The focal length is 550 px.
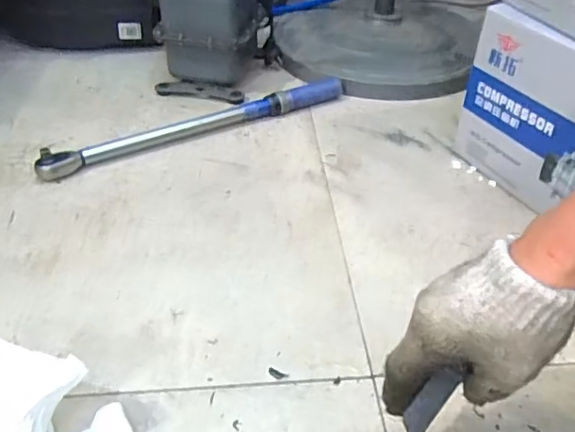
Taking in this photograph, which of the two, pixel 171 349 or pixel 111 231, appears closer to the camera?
pixel 171 349

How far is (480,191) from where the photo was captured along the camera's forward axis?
0.78 m

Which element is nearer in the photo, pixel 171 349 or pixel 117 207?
pixel 171 349

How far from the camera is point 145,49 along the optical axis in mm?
1063

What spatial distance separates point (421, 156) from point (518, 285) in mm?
546

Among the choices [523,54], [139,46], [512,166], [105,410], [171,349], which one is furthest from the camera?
[139,46]

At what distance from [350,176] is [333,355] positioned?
30.6cm

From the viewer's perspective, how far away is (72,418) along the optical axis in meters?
0.50

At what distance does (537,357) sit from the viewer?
1.049 ft

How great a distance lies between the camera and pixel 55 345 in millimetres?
554

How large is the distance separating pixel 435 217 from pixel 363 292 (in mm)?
169

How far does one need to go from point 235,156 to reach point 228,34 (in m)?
0.21

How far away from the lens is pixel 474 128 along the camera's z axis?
78.9 cm

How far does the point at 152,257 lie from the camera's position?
0.65 metres

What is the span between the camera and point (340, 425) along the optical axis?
0.50 metres

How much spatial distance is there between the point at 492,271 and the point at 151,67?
0.84 m

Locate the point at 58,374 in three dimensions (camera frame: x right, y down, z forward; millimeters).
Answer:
(-179, 125, 434)

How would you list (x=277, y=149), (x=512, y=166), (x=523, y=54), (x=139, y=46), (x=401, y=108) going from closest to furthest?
(x=523, y=54)
(x=512, y=166)
(x=277, y=149)
(x=401, y=108)
(x=139, y=46)

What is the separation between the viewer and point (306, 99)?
3.031ft

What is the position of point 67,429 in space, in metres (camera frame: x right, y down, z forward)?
(-0.195, 0.189, 0.488)

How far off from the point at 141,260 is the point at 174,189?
0.14 meters

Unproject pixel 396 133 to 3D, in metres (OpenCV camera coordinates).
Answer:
(0.174, -0.132, 0.885)

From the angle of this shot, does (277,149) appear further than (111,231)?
Yes
